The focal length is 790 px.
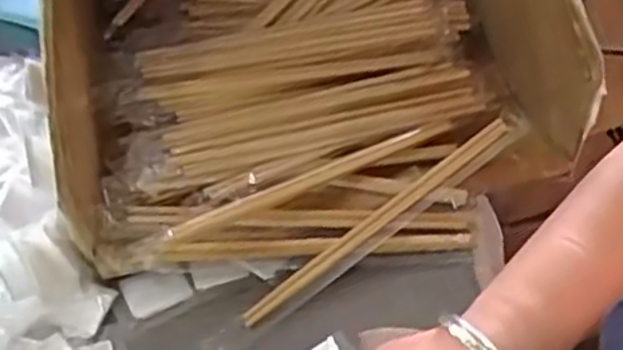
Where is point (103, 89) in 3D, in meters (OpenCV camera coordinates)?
(-0.152, -0.063, 0.593)

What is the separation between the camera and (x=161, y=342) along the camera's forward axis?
0.52m

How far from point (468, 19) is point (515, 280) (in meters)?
0.34

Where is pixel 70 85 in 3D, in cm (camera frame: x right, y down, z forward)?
(-16.8, -6.2, 56.6)

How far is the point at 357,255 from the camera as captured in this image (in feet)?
1.77

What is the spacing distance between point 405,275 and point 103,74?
0.27 metres

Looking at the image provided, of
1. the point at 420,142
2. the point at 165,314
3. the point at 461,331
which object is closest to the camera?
the point at 461,331

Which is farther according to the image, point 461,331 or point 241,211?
point 241,211

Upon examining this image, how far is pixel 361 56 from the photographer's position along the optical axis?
0.62 meters

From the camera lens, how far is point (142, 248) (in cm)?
52.6

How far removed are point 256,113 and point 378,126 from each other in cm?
9.0

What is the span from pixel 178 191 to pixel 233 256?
0.06 m

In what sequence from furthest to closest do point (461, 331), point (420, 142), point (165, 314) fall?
point (420, 142)
point (165, 314)
point (461, 331)

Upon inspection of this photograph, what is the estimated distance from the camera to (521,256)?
394 millimetres

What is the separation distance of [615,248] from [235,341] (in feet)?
0.82

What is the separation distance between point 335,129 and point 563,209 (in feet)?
0.68

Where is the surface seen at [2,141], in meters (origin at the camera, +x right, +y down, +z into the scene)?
(-0.220, -0.024, 0.580)

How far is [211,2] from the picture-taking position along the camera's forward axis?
658 mm

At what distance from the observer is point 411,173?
22.58 inches

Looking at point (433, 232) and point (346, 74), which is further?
point (346, 74)

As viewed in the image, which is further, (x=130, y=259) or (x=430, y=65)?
(x=430, y=65)

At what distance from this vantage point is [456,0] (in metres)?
0.66

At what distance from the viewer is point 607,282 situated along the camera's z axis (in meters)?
0.37
